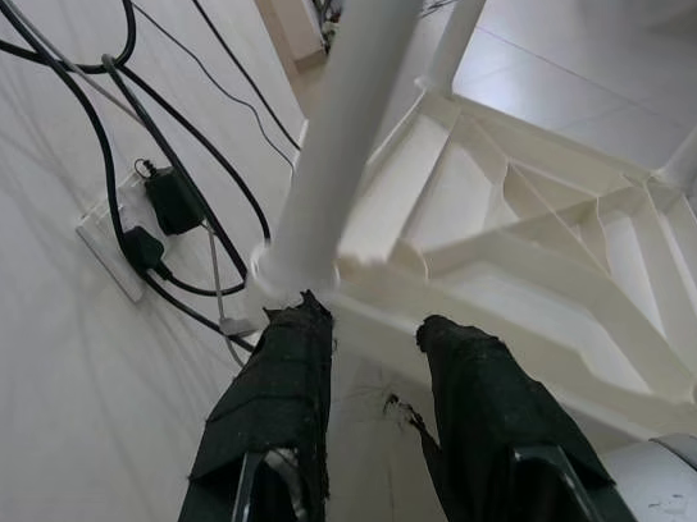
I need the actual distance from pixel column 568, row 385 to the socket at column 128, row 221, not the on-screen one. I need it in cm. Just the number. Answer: 36.0
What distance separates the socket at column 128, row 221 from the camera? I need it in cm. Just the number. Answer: 44.6
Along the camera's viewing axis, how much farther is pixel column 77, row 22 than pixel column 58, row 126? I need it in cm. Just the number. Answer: 6.7
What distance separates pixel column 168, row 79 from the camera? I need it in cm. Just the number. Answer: 60.7
